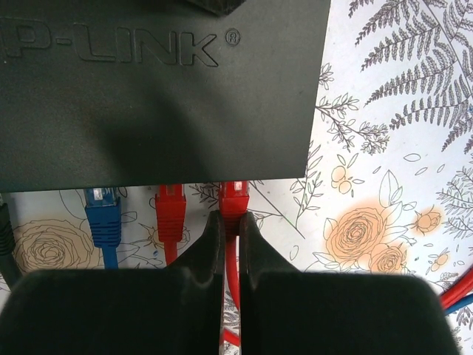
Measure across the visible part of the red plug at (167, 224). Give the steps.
True span ≈ 1.2 cm
Edge pixels: (157, 224), (183, 224)
Span in the image = 183 - 157 = 26 px
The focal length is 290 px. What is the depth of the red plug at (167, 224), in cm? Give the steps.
Distance from the camera = focal length · true span / span in the image = 290 · 1.2 / 26 = 13.4 cm
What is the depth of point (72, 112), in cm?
9.2
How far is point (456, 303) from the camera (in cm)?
24.0
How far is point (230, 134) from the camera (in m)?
0.11
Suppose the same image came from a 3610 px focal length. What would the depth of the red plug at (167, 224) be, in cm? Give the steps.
Distance from the camera = focal length · true span / span in the image = 3610 · 1.2 / 26 = 166.6 cm
